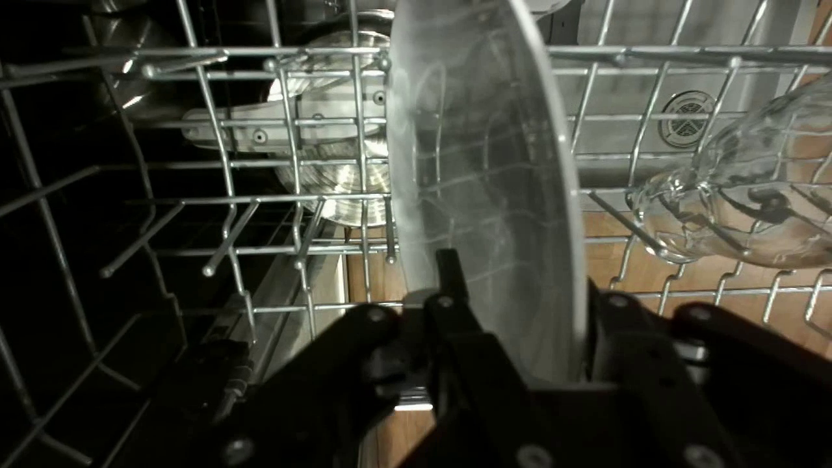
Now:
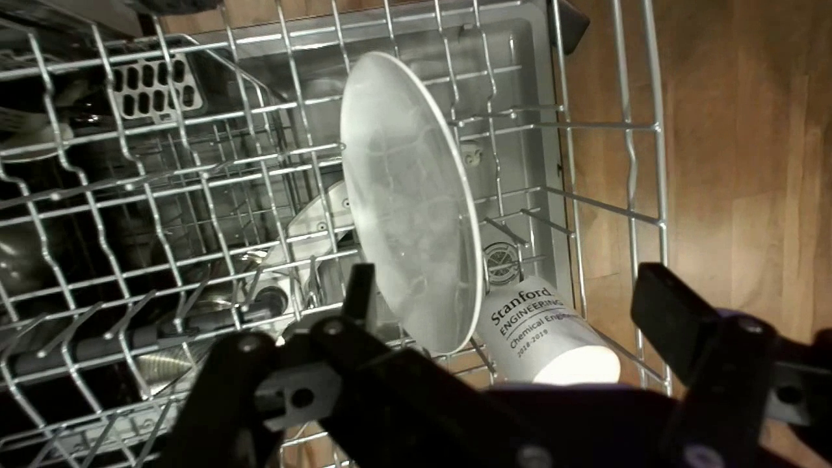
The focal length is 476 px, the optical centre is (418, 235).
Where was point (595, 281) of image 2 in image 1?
hidden
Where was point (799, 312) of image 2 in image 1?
out of view
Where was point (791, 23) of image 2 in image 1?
out of view
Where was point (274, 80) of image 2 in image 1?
out of view
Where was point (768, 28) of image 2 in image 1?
out of view
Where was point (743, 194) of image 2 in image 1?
out of view
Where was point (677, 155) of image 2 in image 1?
out of view
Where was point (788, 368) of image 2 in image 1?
on the gripper
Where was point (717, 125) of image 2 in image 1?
out of view
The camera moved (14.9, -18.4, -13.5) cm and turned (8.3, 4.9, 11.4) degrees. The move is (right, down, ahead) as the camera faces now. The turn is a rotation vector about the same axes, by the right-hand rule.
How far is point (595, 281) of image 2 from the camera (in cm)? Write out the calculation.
Same point in image 1: hidden, so can't triangulate
Estimated depth: about 114.1 cm
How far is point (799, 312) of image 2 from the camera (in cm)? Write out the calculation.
Same point in image 1: out of view, so can't triangulate
Estimated depth: about 126.4 cm
